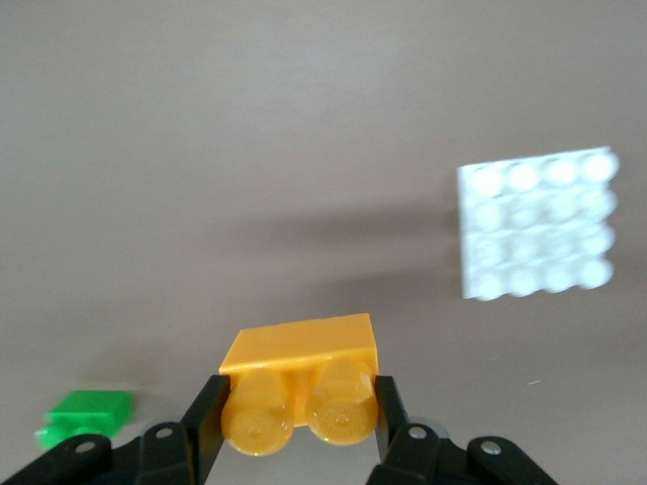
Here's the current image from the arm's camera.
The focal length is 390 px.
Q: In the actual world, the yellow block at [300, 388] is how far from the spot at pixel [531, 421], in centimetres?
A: 37.8 cm
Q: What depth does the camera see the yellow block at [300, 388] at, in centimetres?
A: 15.6 cm
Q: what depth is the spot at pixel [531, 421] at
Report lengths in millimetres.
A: 422 mm
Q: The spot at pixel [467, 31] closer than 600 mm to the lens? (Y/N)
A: Y
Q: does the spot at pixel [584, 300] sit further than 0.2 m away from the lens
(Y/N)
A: Y
